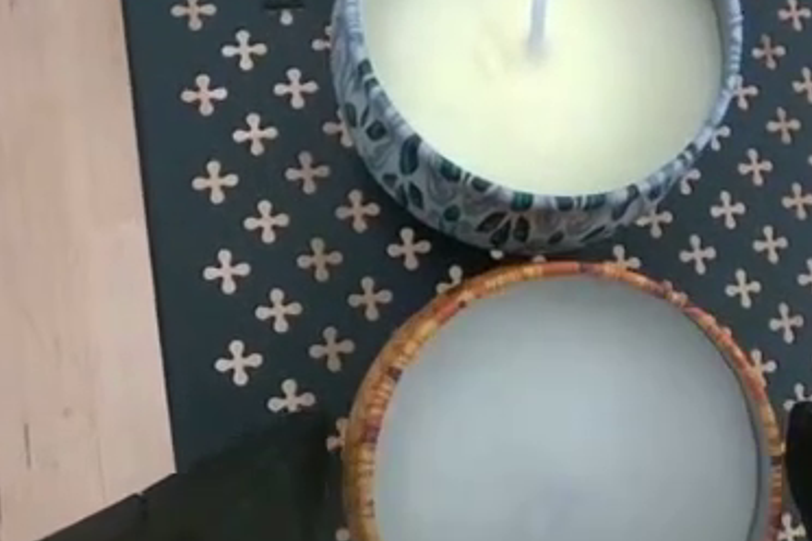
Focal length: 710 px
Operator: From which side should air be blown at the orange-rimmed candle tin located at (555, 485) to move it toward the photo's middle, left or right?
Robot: Right
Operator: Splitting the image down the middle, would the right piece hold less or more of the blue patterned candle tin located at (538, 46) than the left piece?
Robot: More
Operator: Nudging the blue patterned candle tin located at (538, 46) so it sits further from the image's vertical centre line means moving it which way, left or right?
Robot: Right
